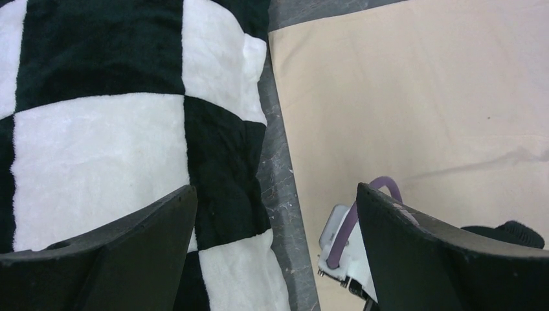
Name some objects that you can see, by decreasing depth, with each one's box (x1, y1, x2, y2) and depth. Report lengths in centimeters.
beige cloth: [270, 0, 549, 267]; 42.3 cm
black and white checkered blanket: [0, 0, 289, 311]; 25.1 cm

